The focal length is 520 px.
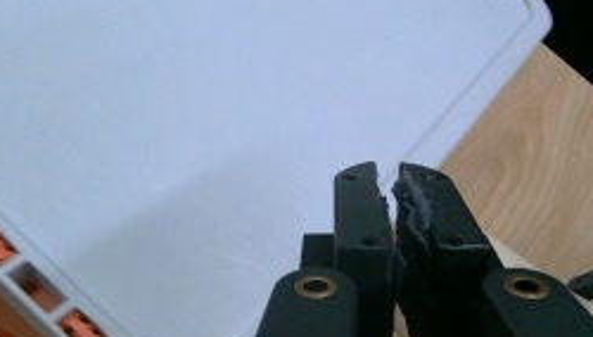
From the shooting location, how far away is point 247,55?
16.7cm

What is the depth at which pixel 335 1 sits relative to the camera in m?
0.20

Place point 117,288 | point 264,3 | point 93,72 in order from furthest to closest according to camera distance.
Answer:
1. point 264,3
2. point 93,72
3. point 117,288

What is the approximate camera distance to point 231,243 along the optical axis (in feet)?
0.43

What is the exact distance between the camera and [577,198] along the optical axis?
43.0cm

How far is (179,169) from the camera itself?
0.14 m

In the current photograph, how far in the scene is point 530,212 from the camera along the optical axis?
15.97 inches

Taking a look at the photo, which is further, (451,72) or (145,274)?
(451,72)

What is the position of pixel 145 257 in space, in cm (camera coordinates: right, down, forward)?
(-3.5, 2.1, 12.3)

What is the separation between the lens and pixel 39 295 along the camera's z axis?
11.3 cm

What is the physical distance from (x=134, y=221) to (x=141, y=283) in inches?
0.63

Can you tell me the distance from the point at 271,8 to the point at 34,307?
12.1 centimetres

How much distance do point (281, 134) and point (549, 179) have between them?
359 millimetres

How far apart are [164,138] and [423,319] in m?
0.09

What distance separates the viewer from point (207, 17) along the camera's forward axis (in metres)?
0.17

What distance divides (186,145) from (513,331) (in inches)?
4.06

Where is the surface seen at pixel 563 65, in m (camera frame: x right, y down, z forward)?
(0.288, -0.112, 0.540)

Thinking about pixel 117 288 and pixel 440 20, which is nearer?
pixel 117 288

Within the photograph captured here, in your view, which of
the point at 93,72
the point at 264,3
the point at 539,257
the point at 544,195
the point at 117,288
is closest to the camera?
the point at 117,288

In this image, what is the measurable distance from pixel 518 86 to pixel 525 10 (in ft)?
0.93

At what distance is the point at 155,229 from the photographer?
127 millimetres

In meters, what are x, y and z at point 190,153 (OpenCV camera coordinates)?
(-0.028, -0.004, 0.142)
